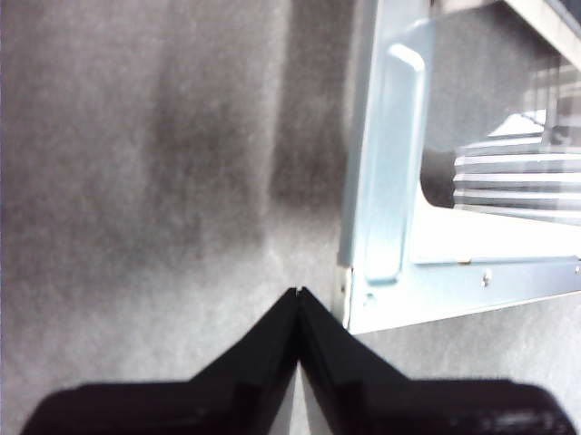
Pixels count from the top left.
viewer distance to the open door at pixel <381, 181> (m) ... 0.12
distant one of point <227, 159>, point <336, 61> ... point <336, 61>
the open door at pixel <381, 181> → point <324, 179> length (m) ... 0.05
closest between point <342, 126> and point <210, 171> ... point <210, 171>
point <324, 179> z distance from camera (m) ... 0.17
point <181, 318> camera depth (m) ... 0.14
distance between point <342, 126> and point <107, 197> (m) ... 0.10
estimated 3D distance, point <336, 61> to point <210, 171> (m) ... 0.07
